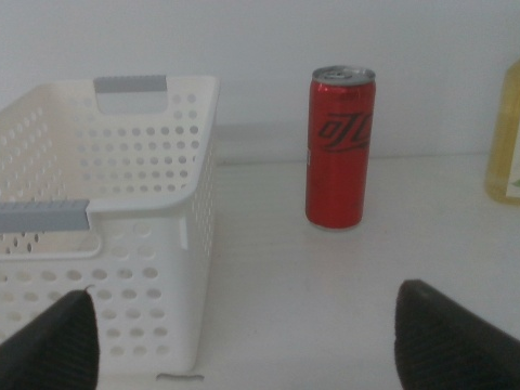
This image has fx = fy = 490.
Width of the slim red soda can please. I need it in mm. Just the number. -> 54
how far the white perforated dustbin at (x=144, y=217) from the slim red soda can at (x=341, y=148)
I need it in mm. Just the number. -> 236
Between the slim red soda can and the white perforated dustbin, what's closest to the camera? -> white perforated dustbin
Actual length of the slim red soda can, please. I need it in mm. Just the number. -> 151
